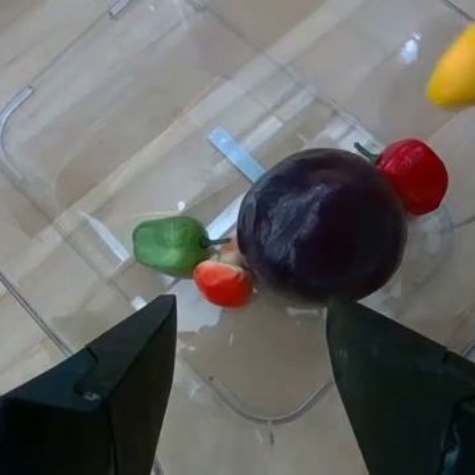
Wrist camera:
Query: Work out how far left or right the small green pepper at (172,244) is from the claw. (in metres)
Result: 0.030 m to the left
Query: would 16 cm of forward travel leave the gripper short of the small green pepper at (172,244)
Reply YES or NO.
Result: NO
